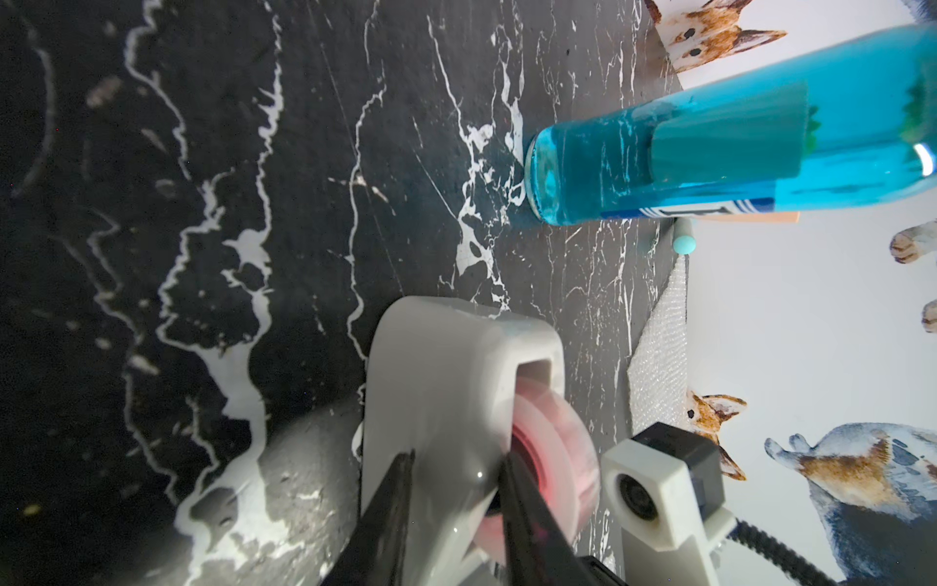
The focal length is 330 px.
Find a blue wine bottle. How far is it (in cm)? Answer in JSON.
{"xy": [815, 133], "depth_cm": 10.8}
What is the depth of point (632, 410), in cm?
35.7
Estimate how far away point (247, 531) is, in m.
0.09
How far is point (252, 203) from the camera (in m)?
0.09
